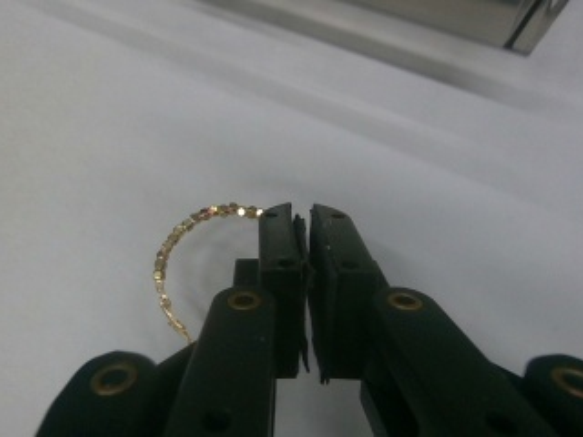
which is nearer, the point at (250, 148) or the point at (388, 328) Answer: The point at (388, 328)
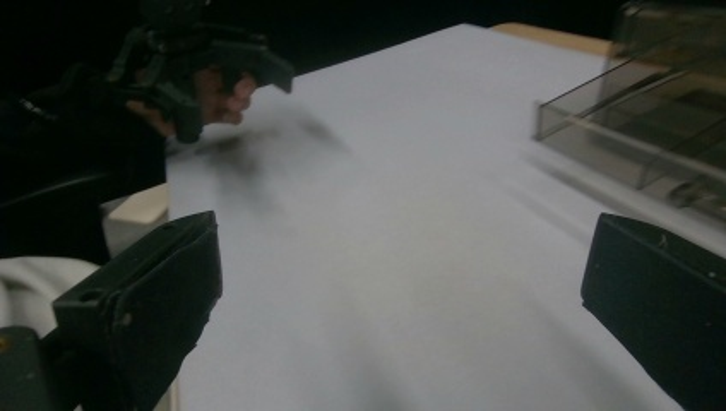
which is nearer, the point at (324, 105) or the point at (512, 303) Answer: The point at (512, 303)
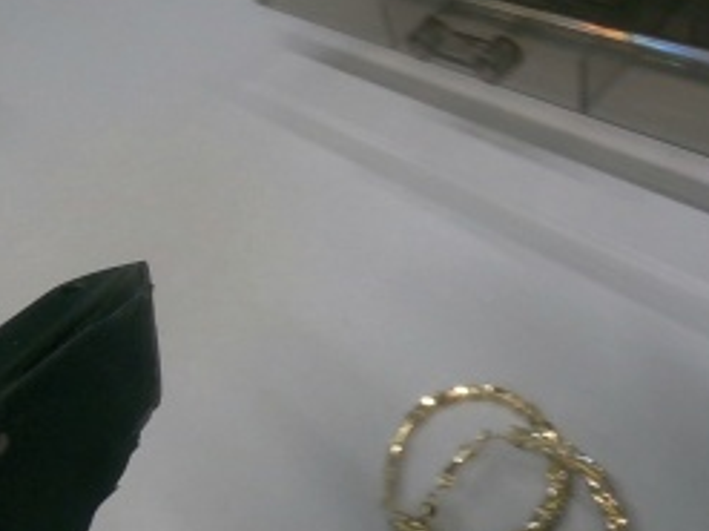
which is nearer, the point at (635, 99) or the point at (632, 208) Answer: The point at (635, 99)
